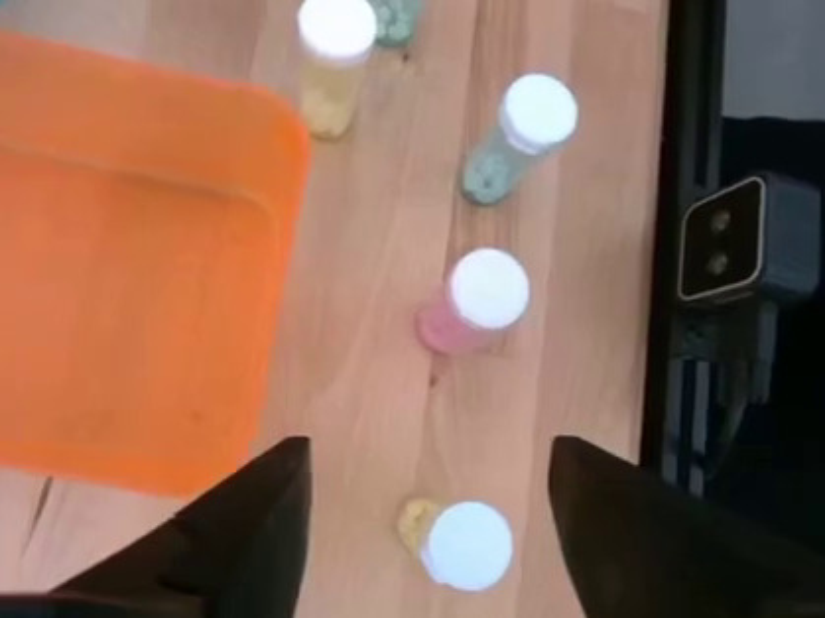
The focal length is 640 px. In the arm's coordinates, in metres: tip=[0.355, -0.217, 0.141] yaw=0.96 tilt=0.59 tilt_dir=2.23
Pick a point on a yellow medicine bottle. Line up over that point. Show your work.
Yellow medicine bottle: pixel (465, 546)
Spot straight below the gripper: (324, 488)
Error right in the picture ≈ 0.036 m
Error up in the picture ≈ -0.019 m
Picture right, in the arm's axes = (cos(yaw), sin(yaw)) = (cos(0.96), sin(0.96)) = (0.574, 0.819)
Picture up, in the arm's axes = (-sin(yaw), cos(yaw)) = (-0.819, 0.574)
Move = error right · picture right + error up · picture up = 0.036 · (0.574, 0.819) + (-0.019) · (-0.819, 0.574) = (0.036, 0.019) m
Goal = tip + move = (0.355, -0.217) + (0.036, 0.019) = (0.391, -0.198) m
Length of the move = √(0.036² + 0.019²) = 0.041 m
Lined up before moving (within 0.02 m)? 0.041 ≥ 0.02, so no
